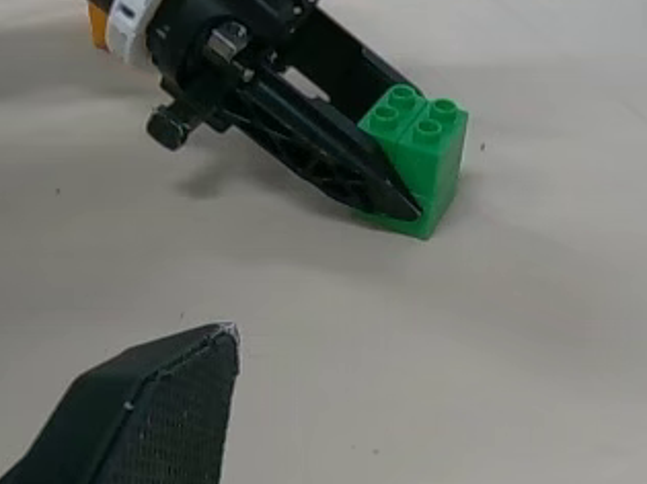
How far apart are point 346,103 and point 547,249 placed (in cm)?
9.1

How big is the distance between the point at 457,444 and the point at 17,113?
0.660 feet

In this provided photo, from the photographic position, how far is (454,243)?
0.894 feet

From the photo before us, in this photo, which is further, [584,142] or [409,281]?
[584,142]

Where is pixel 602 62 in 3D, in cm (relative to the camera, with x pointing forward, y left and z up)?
(38.3, -13.5, 8.7)

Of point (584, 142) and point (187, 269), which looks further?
point (584, 142)

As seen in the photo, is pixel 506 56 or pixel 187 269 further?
pixel 506 56

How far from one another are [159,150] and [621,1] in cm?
28.2

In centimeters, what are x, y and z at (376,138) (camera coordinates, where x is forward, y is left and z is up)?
(26.2, -1.8, 3.3)

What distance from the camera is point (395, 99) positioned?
10.61 inches

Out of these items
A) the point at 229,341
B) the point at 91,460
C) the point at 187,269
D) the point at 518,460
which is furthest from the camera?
the point at 187,269

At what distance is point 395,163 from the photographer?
26.3 centimetres

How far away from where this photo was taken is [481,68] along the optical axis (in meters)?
0.366

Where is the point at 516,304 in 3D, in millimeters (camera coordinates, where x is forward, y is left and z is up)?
(251, -61, -20)

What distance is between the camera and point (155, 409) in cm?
7.7

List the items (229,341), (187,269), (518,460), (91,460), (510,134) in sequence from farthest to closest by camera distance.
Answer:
(510,134)
(187,269)
(518,460)
(229,341)
(91,460)

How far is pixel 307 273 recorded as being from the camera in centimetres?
25.8

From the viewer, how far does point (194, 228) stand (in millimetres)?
271

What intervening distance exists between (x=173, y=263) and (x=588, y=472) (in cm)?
13.7

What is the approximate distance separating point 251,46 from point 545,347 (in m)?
0.129

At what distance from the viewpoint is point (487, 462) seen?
0.206 m

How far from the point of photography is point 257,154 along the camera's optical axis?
0.997 feet

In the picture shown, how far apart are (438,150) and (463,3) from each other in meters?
0.191
